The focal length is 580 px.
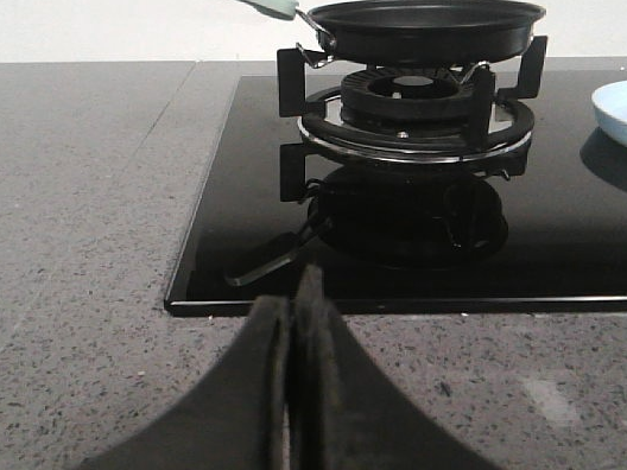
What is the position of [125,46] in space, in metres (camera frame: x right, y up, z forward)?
(-0.223, 0.223, 0.679)

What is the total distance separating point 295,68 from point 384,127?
7.7 cm

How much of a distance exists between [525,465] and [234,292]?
0.425 ft

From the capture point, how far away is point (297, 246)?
0.950 feet

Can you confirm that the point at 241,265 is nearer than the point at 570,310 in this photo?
No

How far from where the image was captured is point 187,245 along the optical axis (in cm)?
29.2

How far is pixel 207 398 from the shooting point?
3.11 inches

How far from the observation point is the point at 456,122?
40.0cm

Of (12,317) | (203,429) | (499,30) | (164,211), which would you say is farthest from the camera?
(499,30)

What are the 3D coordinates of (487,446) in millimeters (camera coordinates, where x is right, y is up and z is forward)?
(54, -66, 188)

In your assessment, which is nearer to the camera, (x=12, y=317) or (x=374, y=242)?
(x=12, y=317)

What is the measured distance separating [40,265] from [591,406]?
9.57 inches

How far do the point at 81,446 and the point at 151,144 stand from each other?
28.8 centimetres

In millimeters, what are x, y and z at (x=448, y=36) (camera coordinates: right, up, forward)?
(82, 120, 351)

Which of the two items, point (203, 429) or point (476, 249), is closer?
point (203, 429)

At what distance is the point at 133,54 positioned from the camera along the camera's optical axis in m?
0.684

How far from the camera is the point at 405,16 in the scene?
484 millimetres

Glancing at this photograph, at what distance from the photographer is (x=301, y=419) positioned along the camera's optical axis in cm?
10.1

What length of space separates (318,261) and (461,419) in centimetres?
10.3

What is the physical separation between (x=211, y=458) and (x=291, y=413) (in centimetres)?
4.7

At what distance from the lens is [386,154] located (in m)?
0.381

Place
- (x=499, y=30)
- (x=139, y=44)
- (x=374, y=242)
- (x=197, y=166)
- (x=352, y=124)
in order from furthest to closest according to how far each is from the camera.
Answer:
1. (x=139, y=44)
2. (x=352, y=124)
3. (x=197, y=166)
4. (x=499, y=30)
5. (x=374, y=242)

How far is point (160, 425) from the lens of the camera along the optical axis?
0.232ft
